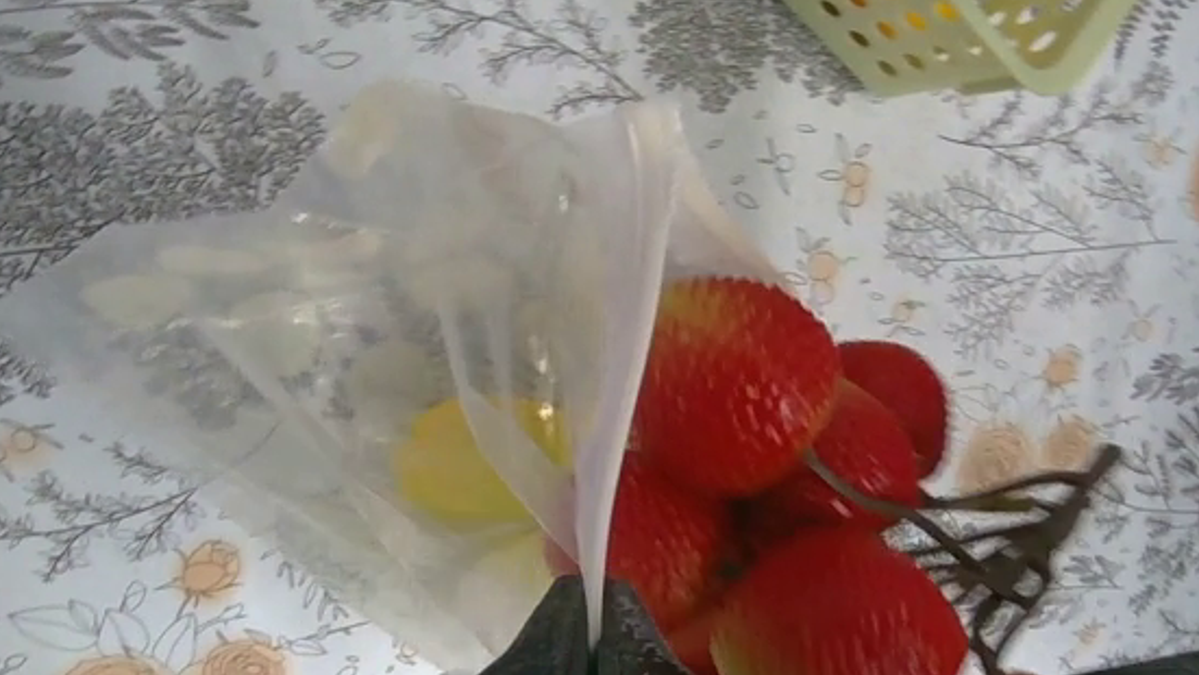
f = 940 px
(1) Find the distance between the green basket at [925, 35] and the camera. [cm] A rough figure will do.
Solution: About 29 centimeters from the camera.
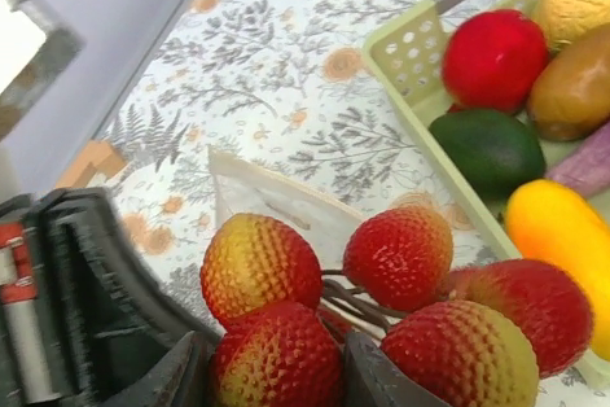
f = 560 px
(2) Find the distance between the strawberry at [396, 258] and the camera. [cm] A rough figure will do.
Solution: About 18 centimeters from the camera.
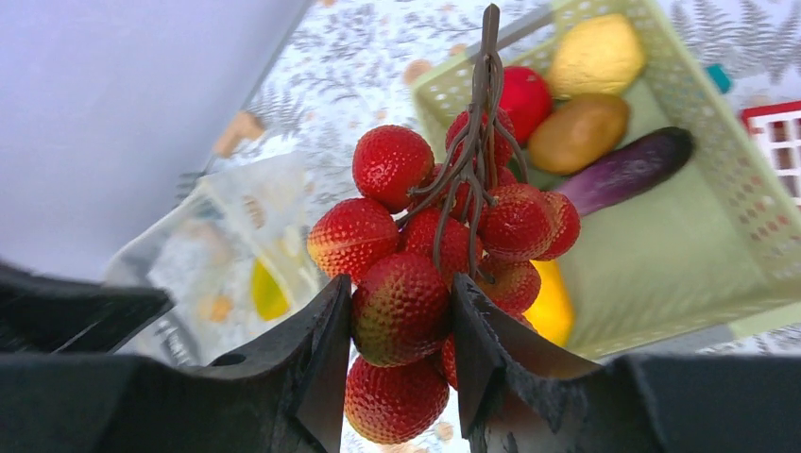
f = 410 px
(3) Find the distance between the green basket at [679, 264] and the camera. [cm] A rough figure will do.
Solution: About 33 centimeters from the camera.
